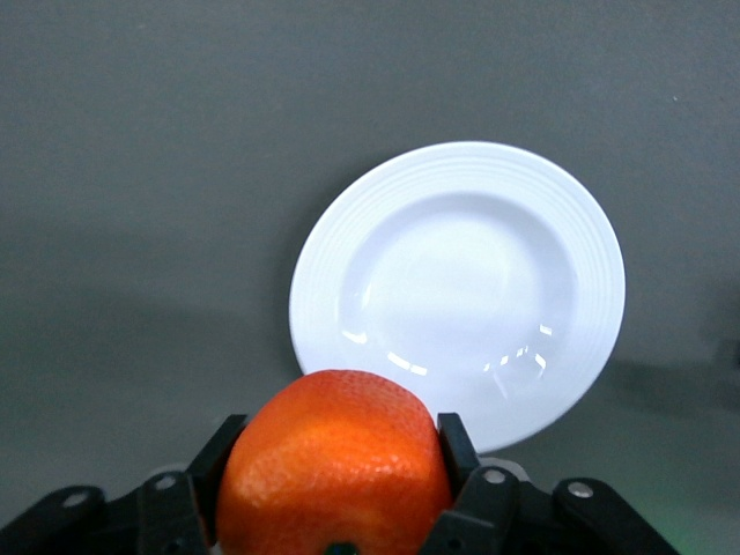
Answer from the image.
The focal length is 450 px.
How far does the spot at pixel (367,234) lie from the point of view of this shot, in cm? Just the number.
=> 28.1
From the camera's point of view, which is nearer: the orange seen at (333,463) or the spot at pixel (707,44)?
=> orange seen at (333,463)
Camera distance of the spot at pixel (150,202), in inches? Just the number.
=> 11.8
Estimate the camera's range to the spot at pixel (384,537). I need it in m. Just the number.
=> 0.107
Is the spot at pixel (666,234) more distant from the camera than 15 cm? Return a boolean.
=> True
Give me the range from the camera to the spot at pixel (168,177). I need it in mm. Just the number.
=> 295
